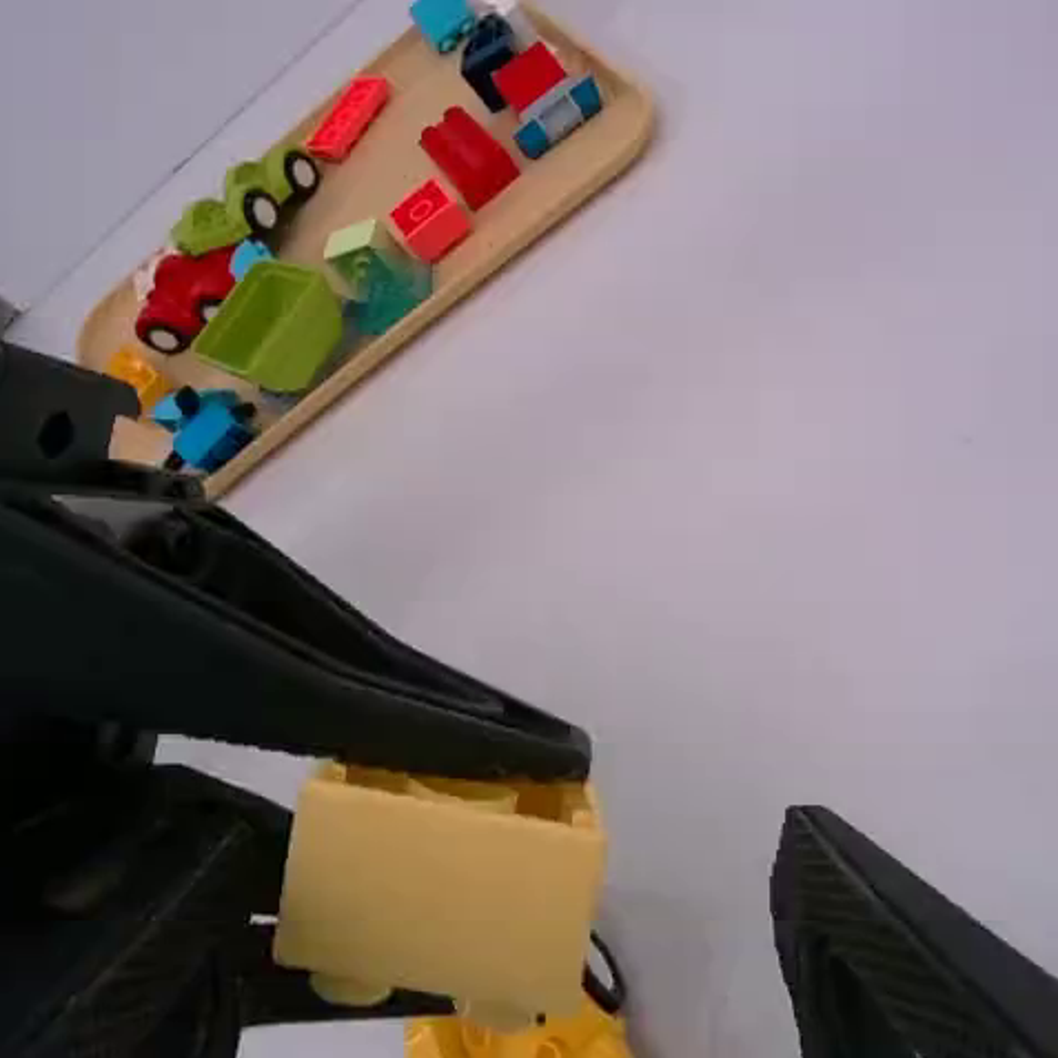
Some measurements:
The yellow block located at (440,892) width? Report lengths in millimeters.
23 mm
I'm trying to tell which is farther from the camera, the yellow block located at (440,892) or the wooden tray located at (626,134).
the wooden tray
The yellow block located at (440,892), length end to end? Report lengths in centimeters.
3.2 cm
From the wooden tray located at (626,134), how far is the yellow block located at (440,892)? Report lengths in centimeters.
42.0 cm
